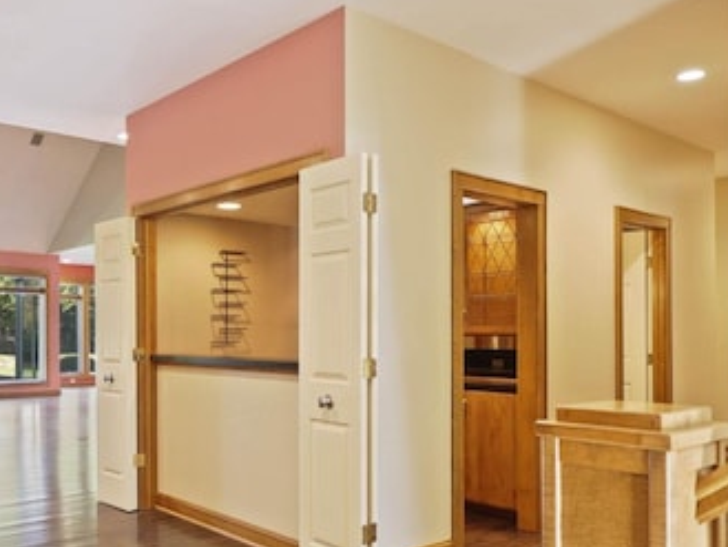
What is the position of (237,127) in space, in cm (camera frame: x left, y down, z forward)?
(73, -83, 426)

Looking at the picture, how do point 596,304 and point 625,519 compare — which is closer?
point 625,519

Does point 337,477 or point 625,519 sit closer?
point 625,519

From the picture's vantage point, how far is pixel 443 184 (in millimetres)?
4135

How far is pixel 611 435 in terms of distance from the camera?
1235 mm

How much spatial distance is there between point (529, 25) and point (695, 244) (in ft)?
9.99

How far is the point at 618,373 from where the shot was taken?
5.32 m

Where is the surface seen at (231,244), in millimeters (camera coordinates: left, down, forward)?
(1295, -275, 7171)

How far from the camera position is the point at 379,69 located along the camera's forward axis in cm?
381

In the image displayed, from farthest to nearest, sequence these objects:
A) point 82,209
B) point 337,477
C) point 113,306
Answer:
point 82,209 > point 113,306 > point 337,477

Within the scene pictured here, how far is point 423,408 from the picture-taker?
12.9 ft

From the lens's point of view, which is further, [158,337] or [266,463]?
[158,337]

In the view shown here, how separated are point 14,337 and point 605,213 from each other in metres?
11.8

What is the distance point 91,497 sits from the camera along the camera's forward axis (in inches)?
202

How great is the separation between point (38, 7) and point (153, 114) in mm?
1502

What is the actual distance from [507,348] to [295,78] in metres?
2.44

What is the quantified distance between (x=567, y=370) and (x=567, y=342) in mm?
182

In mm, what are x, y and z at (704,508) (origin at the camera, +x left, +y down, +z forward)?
(-512, 361, 1205)

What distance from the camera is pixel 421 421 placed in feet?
12.9

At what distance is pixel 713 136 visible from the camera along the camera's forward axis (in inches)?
239

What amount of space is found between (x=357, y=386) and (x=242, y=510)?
4.93 ft

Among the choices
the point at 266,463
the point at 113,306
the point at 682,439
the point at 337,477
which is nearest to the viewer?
the point at 682,439

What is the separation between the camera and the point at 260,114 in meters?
4.12
